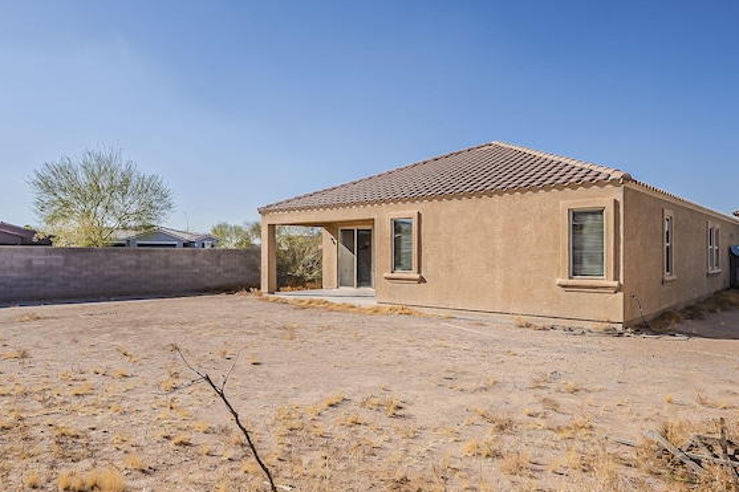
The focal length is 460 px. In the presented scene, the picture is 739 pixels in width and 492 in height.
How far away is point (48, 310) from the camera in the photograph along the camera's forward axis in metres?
14.0

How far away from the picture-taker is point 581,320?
1030cm

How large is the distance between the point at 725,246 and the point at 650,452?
67.2 feet

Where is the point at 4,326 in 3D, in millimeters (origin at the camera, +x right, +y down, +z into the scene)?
(-8572, 1901, 10943)

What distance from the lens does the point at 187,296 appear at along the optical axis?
62.1ft

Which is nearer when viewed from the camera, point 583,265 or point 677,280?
point 583,265

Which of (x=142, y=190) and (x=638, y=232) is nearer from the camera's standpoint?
(x=638, y=232)

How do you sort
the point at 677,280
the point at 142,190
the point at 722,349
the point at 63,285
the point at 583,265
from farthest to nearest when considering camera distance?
the point at 142,190 → the point at 63,285 → the point at 677,280 → the point at 583,265 → the point at 722,349

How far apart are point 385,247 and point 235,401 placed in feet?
29.5

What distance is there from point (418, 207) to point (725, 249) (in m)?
15.3

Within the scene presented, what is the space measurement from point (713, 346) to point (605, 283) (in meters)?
2.17

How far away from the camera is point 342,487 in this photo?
335cm

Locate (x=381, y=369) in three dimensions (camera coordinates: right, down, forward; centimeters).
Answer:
(18, 182, 681)

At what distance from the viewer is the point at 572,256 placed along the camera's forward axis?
410 inches

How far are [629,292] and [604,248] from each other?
1.12m

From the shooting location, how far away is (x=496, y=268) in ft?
37.8

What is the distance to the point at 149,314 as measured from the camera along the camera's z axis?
42.9 ft

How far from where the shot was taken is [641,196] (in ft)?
35.1

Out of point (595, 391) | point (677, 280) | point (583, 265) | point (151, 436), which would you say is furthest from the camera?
point (677, 280)

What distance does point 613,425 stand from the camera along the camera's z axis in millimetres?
4526

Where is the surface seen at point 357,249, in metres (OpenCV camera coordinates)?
(-0.46, 0.15, 18.09)

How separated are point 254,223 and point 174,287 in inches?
233

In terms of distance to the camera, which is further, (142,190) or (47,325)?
(142,190)
